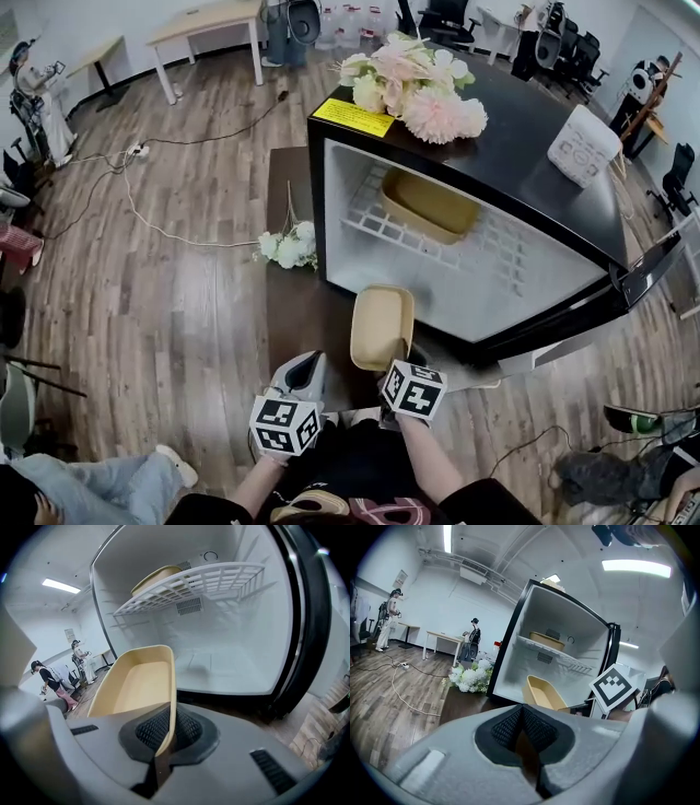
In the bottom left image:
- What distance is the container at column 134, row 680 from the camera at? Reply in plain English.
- The camera is separated from the container at column 134, row 680 by 15.2 centimeters.
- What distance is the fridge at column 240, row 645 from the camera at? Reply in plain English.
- The camera is separated from the fridge at column 240, row 645 by 24.8 centimeters.
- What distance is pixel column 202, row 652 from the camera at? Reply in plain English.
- The camera is separated from pixel column 202, row 652 by 30.9 centimeters.
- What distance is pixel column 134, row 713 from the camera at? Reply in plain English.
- The camera is separated from pixel column 134, row 713 by 7.1 centimeters.
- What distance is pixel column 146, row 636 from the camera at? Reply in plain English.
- The camera is separated from pixel column 146, row 636 by 32.0 centimeters.
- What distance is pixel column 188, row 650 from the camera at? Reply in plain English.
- The camera is separated from pixel column 188, row 650 by 34.9 centimeters.
